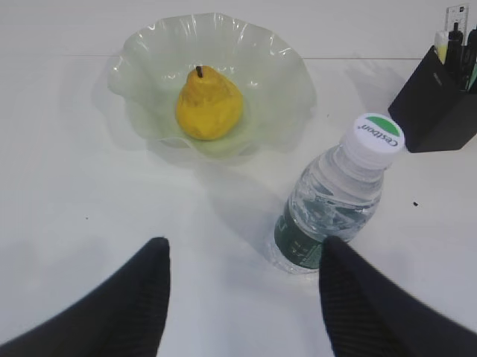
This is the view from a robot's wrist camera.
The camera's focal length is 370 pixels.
Lateral offset, tool tip to the bottle at x=335, y=197? Tell me briefly.
Estimate: 60 mm right.
Lateral offset, tool tip to the pen holder at x=434, y=113? Tell me briefly.
Estimate: 208 mm right.
How far does the camera sit from the pen holder at x=434, y=113? Tell me briefly.
402 mm.
how far do the fingers have to go forward to get to the bottle at x=335, y=197
Answer in a sentence.
The bottle at x=335, y=197 is 120 mm ahead.
